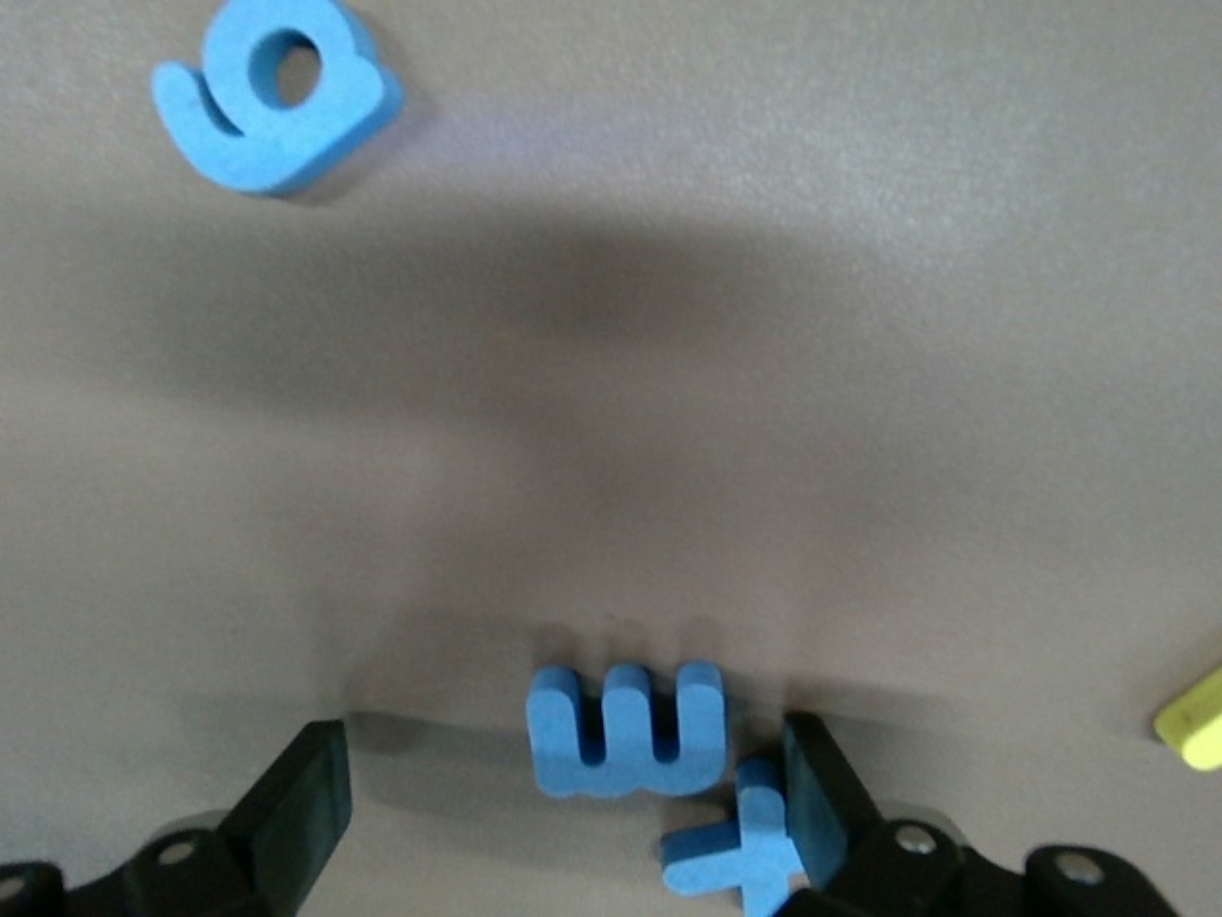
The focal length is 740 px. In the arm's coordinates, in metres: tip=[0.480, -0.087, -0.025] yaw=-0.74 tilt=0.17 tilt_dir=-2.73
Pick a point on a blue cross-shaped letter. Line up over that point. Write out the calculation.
Blue cross-shaped letter: at (736, 849)
Spot straight below the gripper: (566, 730)
Offset right in the picture ≈ 0.035 m
Offset up in the picture ≈ -0.009 m
Picture right, in the arm's axes = (cos(yaw), sin(yaw)) = (cos(-0.74), sin(-0.74)) = (0.738, -0.674)
Picture up, in the arm's axes = (-sin(yaw), cos(yaw)) = (0.674, 0.738)
Move = offset right × picture right + offset up × picture up = 0.035 × (0.738, -0.674) + (-0.009) × (0.674, 0.738) = (0.020, -0.030) m
New position = tip + move = (0.480, -0.087) + (0.020, -0.030) = (0.500, -0.117) m
Distance to move = √(0.020² + (-0.030)²) = 0.036 m
Lined up already (within 0.02 m)? 0.036 ≥ 0.02, so no
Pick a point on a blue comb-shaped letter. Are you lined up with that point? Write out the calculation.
Blue comb-shaped letter: at (629, 730)
Spot straight below the gripper: (566, 730)
Offset right in the picture ≈ 0.015 m
Offset up in the picture ≈ 0.019 m
Picture right, in the arm's axes = (cos(yaw), sin(yaw)) = (cos(-0.74), sin(-0.74)) = (0.738, -0.674)
Picture up, in the arm's axes = (-sin(yaw), cos(yaw)) = (0.674, 0.738)
Move = offset right × picture right + offset up × picture up = 0.015 × (0.738, -0.674) + 0.019 × (0.674, 0.738) = (0.024, 0.004) m
New position = tip + move = (0.480, -0.087) + (0.024, 0.004) = (0.504, -0.083) m
Distance to move = √(0.024² + 0.004²) = 0.024 m
Lined up (within 0.02 m)? 0.024 ≥ 0.02, so no
